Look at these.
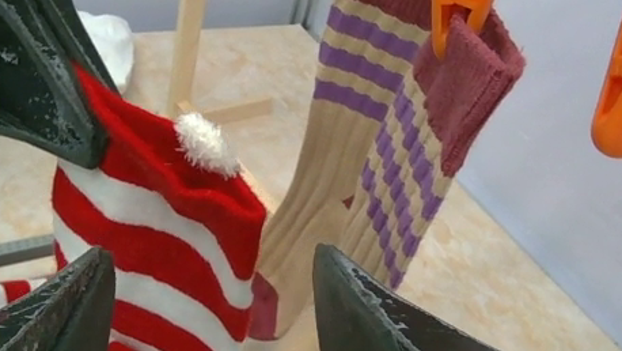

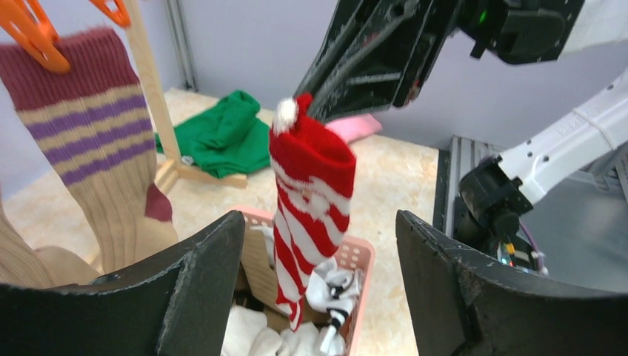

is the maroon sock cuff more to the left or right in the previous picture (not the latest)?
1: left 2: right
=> 2
